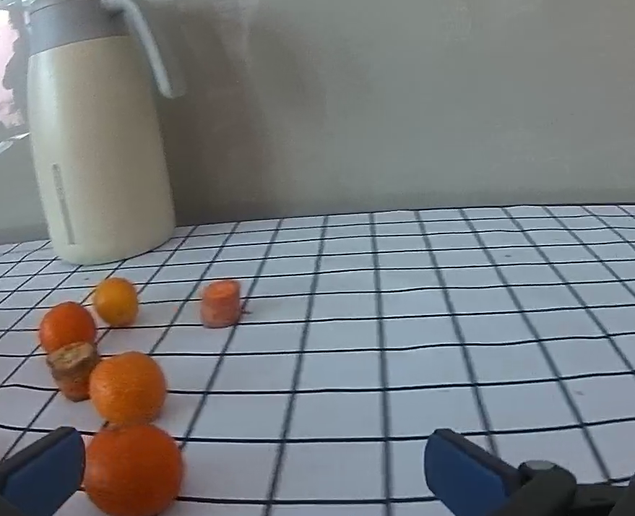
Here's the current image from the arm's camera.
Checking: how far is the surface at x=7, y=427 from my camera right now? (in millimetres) 252 mm
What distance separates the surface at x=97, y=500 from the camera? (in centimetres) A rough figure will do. 18 cm
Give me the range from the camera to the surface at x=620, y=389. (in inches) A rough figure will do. 10 in
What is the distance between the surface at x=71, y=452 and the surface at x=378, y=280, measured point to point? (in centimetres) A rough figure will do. 31 cm
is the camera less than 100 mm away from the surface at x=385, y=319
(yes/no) no
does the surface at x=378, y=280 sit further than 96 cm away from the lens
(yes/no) no
